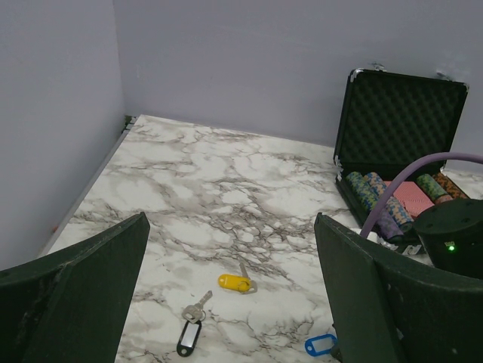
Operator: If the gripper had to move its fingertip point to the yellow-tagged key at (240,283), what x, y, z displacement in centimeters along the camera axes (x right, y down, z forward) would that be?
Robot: (0.2, 12.7, 28.8)
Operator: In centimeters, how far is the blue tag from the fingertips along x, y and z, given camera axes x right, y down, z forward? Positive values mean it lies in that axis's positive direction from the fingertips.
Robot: (9.6, 19.8, 23.8)
